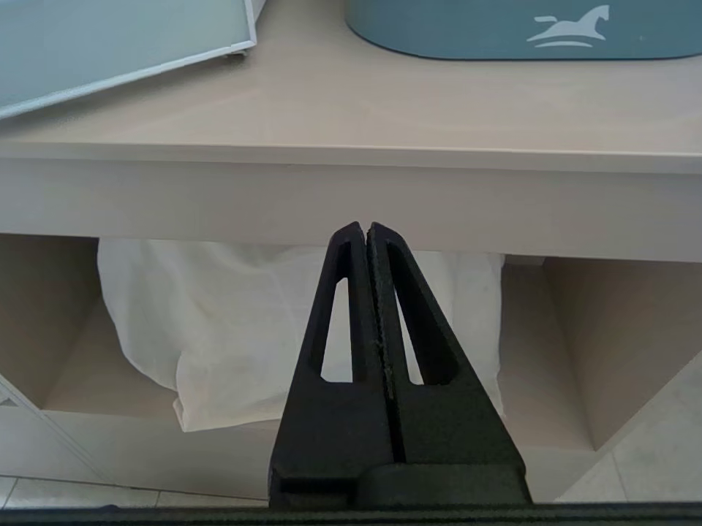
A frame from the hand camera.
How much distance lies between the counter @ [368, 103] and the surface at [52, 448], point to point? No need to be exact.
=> Around 0.87 metres.
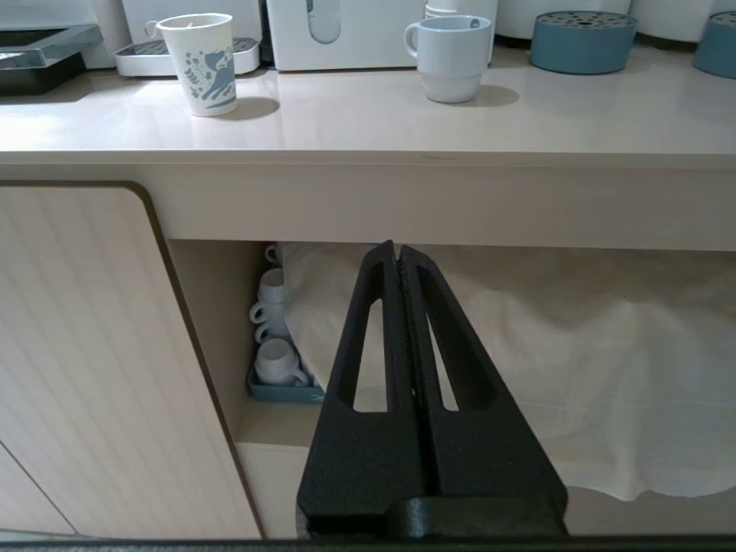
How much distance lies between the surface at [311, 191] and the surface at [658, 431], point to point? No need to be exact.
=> Around 0.62 metres.
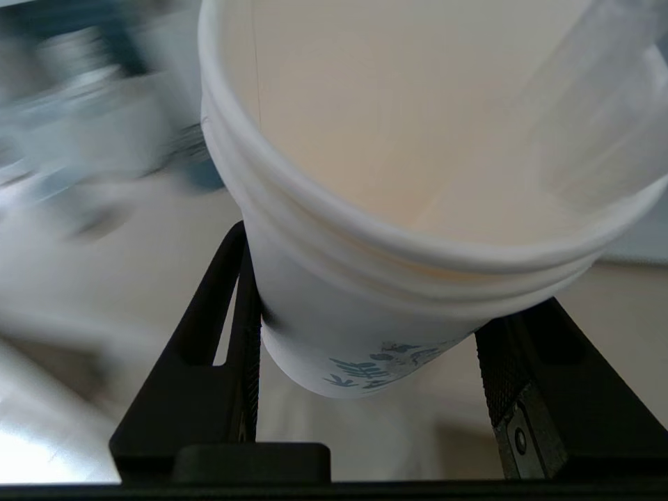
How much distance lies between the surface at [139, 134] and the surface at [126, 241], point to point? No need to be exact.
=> Around 0.18 metres.
